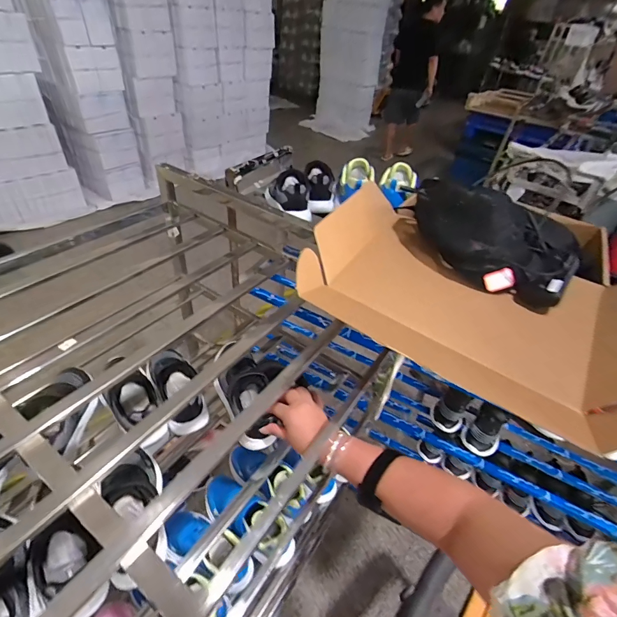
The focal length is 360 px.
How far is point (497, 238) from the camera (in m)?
0.49
